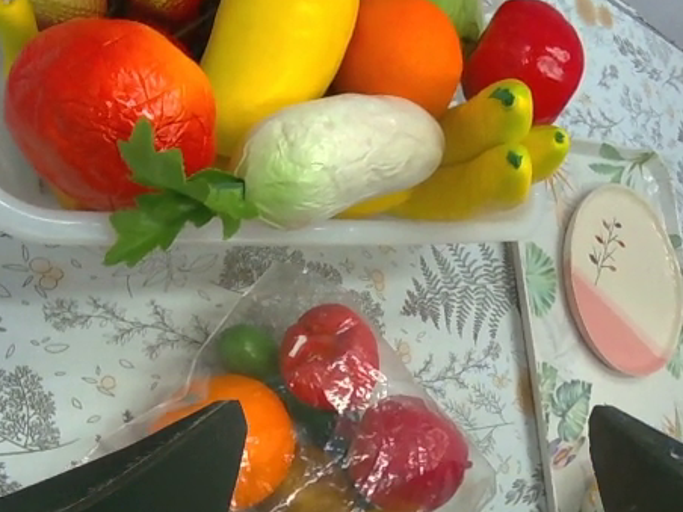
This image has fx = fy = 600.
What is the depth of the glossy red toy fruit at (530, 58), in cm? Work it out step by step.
Physical span ≈ 6.8 cm
Endpoints: (479, 40), (581, 77)
Span in pixels = √((581 − 479)² + (77 − 40)²) = 109 px
Depth = focal length × physical span / span in pixels = 600 × 6.8 / 109 = 37.4 cm
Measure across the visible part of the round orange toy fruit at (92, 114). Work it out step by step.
Physical span ≈ 7.3 cm
Endpoints: (21, 150), (195, 63)
Span in pixels = √((195 − 21)² + (150 − 63)²) = 195 px
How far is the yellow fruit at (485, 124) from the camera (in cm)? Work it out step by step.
Physical span ≈ 2.8 cm
Endpoints: (475, 95), (493, 146)
Span in pixels = √((493 − 475)² + (146 − 95)²) = 54 px
Depth = focal length × physical span / span in pixels = 600 × 2.8 / 54 = 31.1 cm
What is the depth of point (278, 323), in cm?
40.1
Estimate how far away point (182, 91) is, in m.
0.215
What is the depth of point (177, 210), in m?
0.230
